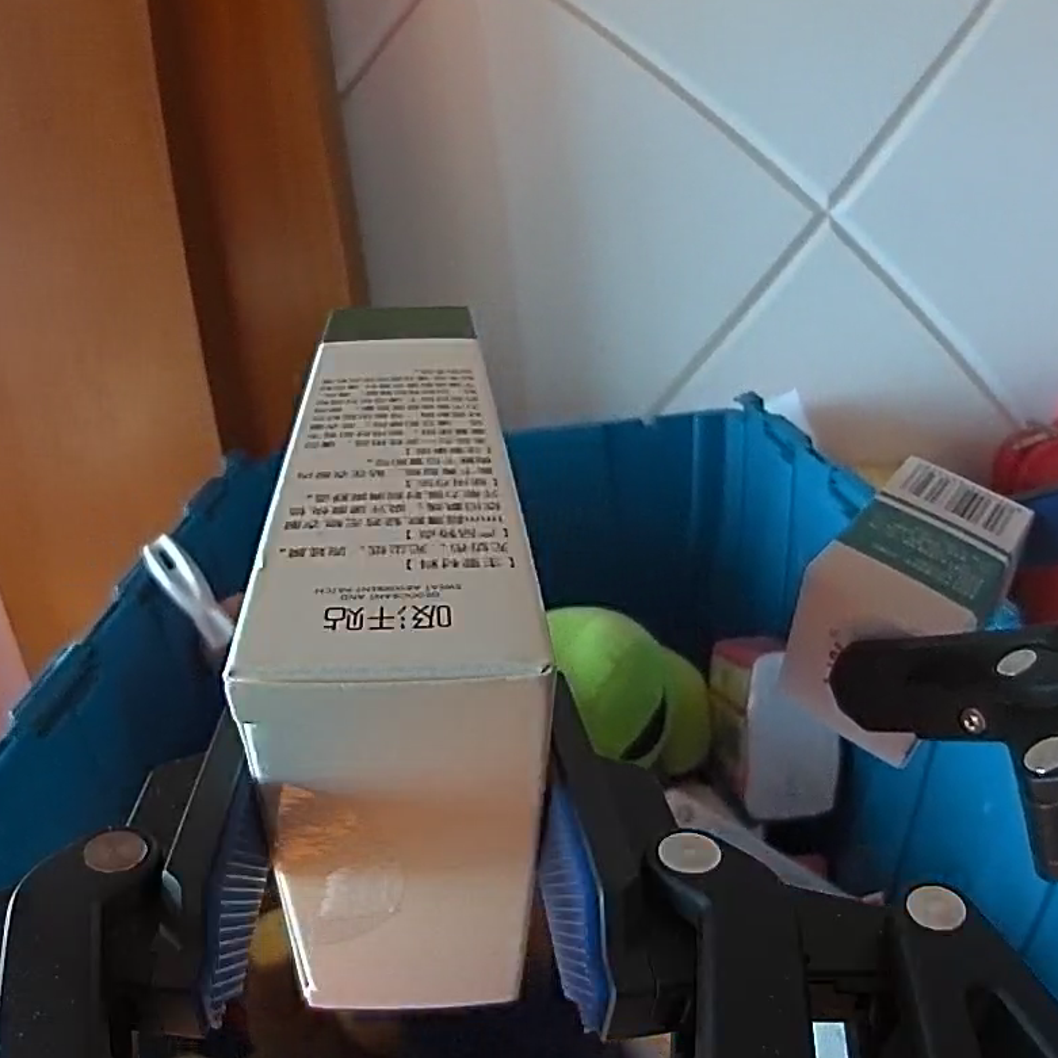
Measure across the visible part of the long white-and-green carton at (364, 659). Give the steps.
True span ~ 3.5 cm
Endpoints: (226, 662), (551, 656)
Span in the image = sqrt((551 - 226)**2 + (662 - 656)**2) = 325 px
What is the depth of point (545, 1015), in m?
0.247
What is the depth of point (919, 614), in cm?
13.2
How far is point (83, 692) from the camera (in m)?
0.333
